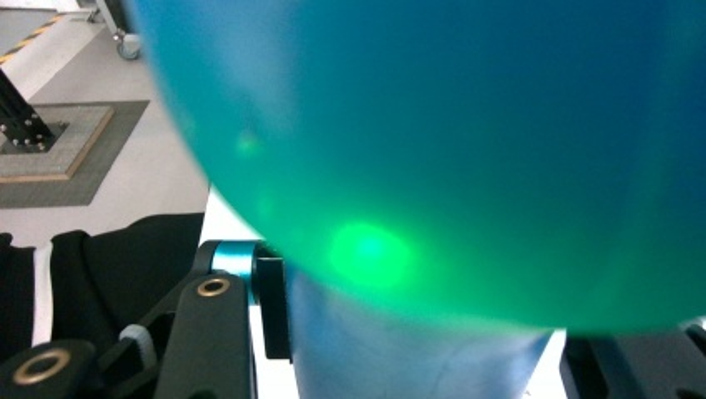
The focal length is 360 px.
What is the distance between pixel (147,270) and pixel (89,103), measured point to point? Measure in centimetres. Roughly is fine.
162 cm
What is the distance between pixel (220,231) and pixel (57,42), measured point to point? Measure in centimetres. Roughly is fine.
249 cm
What is the distance between pixel (232,339) and pixel (42,47), measured point to point? Measure in centimetres. Roughly is fine.
263 cm
I want the one farther from the camera, pixel (89,103) or pixel (42,47).
Pixel (42,47)
Pixel (551,371) and pixel (232,339): which is further from the camera?
Pixel (551,371)
